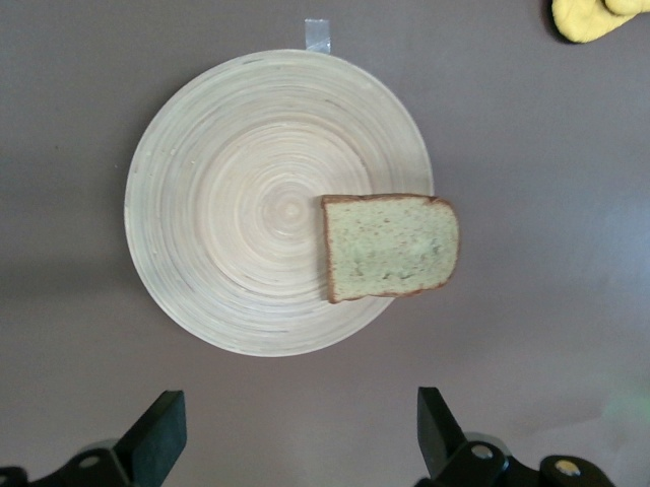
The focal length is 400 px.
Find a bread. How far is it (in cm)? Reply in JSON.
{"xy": [391, 244], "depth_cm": 40.8}
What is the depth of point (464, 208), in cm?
48.4
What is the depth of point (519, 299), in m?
0.563
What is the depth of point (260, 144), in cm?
37.1
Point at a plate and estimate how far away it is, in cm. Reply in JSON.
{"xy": [274, 131], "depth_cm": 37.0}
